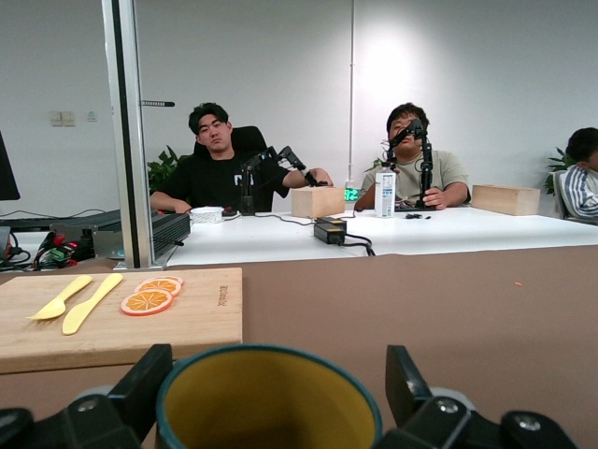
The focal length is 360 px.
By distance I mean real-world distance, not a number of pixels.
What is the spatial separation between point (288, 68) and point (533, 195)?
275.9cm

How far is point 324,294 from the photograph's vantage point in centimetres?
50.4

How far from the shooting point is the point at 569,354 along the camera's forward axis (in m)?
0.349

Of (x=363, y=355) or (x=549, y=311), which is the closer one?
(x=363, y=355)

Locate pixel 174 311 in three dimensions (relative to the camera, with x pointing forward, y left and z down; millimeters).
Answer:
(405, 143, 94)

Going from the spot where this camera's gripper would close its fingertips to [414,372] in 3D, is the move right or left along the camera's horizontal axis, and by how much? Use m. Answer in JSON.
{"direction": "right", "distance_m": 0.050}

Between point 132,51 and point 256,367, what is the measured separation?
0.559 meters

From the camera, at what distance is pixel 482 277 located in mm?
576

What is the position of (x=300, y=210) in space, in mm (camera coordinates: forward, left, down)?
(1232, 5, -59)

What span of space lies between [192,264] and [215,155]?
4.393ft

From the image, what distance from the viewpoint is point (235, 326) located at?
1.225 feet

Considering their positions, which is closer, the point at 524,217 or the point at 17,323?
the point at 17,323

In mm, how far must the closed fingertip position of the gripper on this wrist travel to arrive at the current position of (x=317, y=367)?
18

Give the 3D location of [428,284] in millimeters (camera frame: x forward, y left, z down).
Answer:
(545, -191, 85)

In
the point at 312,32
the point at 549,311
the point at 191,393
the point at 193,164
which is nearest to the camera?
the point at 191,393

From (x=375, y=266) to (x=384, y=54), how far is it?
11.227ft

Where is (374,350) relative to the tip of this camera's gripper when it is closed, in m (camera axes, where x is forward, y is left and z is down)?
(0.191, -0.081, 0.057)

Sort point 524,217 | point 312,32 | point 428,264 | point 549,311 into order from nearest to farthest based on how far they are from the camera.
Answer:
point 549,311
point 428,264
point 524,217
point 312,32

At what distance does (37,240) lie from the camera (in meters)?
0.900

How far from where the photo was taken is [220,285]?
493mm

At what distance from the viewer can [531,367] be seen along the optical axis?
0.327m

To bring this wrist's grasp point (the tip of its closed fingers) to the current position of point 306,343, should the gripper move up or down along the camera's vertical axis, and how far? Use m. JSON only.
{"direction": "down", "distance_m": 0.055}

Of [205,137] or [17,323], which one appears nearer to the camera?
[17,323]

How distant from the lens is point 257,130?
6.683 ft

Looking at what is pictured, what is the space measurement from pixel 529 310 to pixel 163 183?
1787 millimetres

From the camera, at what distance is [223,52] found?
3.350 m

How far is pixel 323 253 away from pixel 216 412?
60.1 centimetres
